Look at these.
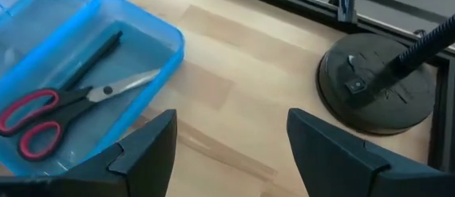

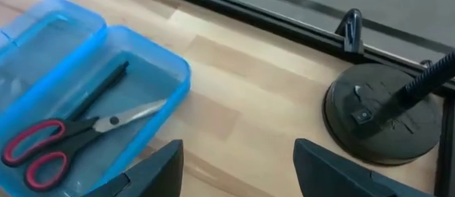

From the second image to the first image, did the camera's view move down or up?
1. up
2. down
2
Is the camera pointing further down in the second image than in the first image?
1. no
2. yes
1
